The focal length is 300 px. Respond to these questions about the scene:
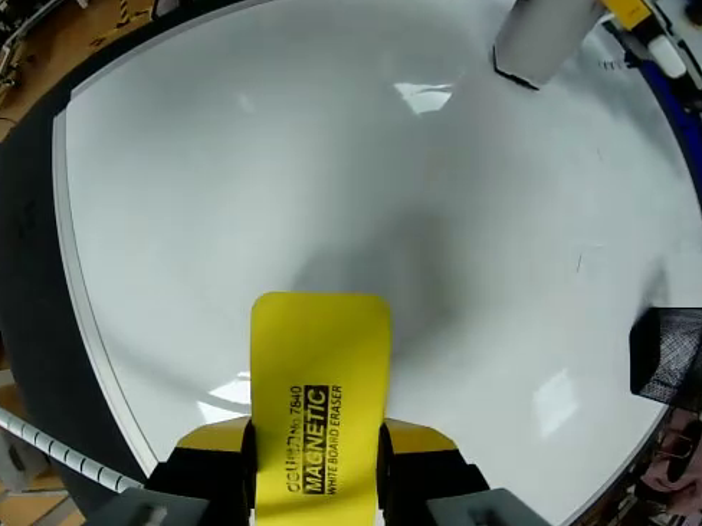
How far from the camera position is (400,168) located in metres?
0.175

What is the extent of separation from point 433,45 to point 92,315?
0.321 m

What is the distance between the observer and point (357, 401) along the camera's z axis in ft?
0.319

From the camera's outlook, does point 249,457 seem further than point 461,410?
No

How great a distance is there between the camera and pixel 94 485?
0.395 feet

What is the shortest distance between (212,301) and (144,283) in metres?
0.046

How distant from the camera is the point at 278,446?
9.1 centimetres

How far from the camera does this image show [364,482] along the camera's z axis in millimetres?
93

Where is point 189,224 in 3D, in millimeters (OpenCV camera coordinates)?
(-92, -24, 156)

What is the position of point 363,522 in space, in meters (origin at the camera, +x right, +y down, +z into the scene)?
(0.008, 0.101, 0.087)

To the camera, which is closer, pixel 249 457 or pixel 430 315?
pixel 249 457

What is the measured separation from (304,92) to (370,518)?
0.232 m

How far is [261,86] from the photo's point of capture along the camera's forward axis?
6.79 inches

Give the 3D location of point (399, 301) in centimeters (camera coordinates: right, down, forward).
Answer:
(2.7, 2.1, 16.5)

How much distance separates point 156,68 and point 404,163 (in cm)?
20.6

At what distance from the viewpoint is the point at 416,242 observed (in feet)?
0.559

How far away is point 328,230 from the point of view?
0.165m

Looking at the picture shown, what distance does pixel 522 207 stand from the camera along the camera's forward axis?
0.184 m

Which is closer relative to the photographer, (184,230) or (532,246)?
(184,230)

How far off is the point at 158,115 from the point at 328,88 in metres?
0.118

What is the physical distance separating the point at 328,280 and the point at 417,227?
0.196 ft
